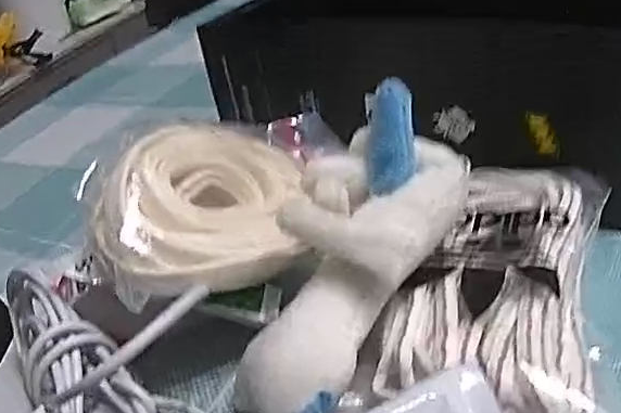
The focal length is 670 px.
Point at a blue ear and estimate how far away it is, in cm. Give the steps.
Location: (392, 103)
Edges: (391, 78), (391, 192)
Span in the image = 192 - 78 = 114 px
Physical span ~ 3.2 cm
Distance = focal length * physical span / span in the image = 670 * 3.2 / 114 = 18.8 cm
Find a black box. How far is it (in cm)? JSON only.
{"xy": [531, 64], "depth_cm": 20.6}
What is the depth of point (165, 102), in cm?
39.6
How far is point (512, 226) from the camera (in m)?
0.198
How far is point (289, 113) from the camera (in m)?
0.261
